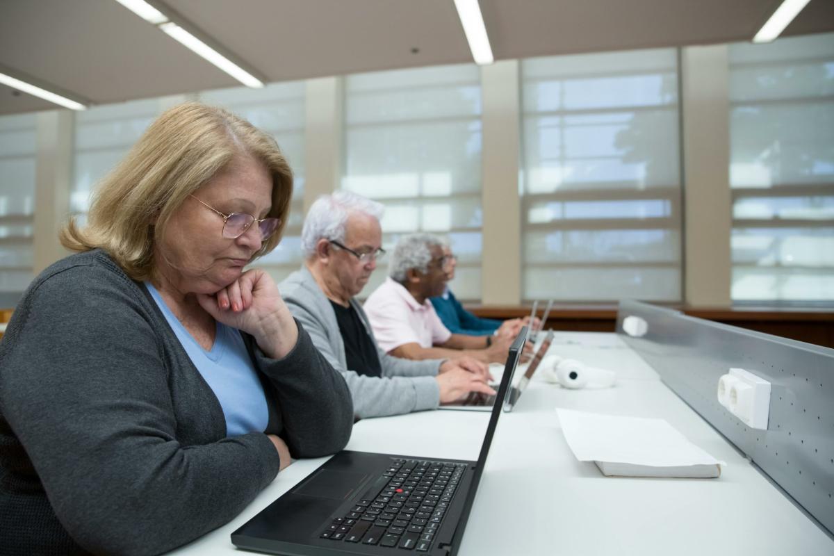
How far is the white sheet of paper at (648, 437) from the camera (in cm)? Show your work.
Edges: (568, 445), (721, 461)
True size ≈ 34.5 cm
Size in pixels = √((721 − 568)² + (461 − 445)²) = 154 px
Focal length ≈ 520 px
Distance from the camera = focal length × true size ÷ size in pixels = 520 × 34.5 ÷ 154 = 116.5 cm
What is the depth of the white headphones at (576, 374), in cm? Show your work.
Edges: (547, 370), (615, 381)
True size ≈ 24.8 cm
Size in pixels = √((615 − 547)² + (381 − 370)²) = 69 px
Distance from the camera = focal length × true size ÷ size in pixels = 520 × 24.8 ÷ 69 = 186.9 cm
